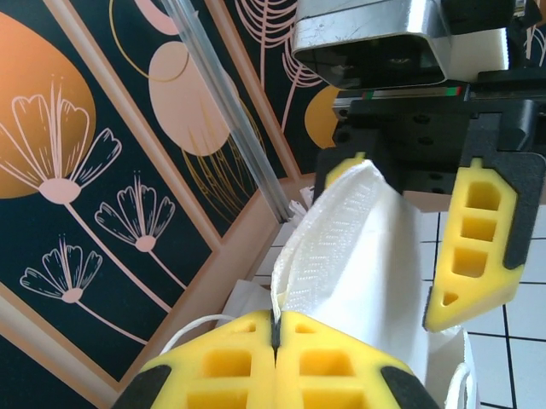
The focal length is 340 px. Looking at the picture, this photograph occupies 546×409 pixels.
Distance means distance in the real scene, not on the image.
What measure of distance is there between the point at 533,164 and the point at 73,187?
573mm

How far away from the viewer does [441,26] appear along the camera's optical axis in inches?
3.92

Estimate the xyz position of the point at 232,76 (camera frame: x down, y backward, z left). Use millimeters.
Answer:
(-309, -799, 92)

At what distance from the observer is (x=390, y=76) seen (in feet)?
0.437

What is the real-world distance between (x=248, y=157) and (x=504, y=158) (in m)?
0.797

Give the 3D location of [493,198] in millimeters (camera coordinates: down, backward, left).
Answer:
(-3, -124, -82)

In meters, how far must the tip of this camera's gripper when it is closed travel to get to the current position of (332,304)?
0.042

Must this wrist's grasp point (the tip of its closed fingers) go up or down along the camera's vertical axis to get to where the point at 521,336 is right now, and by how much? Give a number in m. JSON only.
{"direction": "down", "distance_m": 0.146}

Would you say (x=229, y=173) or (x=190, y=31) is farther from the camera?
(x=229, y=173)

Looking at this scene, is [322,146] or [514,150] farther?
[322,146]

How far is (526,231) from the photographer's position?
0.372 feet

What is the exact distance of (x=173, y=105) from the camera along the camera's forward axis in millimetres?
709

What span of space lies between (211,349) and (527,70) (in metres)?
0.148

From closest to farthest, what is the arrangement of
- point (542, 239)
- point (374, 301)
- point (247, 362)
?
point (247, 362) < point (374, 301) < point (542, 239)

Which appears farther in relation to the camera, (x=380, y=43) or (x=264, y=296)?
(x=264, y=296)

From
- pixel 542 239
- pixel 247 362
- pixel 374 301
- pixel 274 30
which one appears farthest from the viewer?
pixel 274 30

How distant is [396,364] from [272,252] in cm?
80.1

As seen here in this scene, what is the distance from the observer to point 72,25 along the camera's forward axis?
545 mm

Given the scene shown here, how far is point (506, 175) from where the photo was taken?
4.64 inches

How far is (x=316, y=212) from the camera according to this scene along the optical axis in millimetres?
122

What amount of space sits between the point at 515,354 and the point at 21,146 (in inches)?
29.08

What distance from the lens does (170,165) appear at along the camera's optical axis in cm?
68.8

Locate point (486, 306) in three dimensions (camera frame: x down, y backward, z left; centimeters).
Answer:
(3.8, -12.6, -8.1)

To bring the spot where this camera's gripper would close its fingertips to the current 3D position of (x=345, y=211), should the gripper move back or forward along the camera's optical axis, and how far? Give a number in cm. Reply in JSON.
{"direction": "forward", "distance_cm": 4.3}

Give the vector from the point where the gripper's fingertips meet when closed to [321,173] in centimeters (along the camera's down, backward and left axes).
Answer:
(-5.0, -6.6, -2.2)

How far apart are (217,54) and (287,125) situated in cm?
23.1

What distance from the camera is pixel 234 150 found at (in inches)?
34.02
